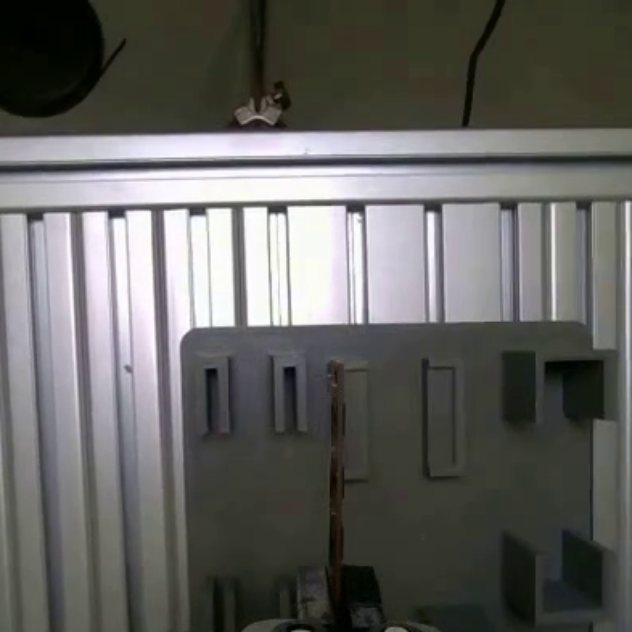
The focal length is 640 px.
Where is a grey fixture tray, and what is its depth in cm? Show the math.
Location: (467, 441)
Edges: (187, 489), (590, 489)
Size in the image = 590 − 187 = 403 px
Physical size ≈ 20.6 cm
Depth = focal length × physical size / size in the image = 640 × 20.6 / 403 = 32.7 cm
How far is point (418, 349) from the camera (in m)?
0.315
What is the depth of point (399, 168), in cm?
31.8
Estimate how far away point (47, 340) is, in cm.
31.5
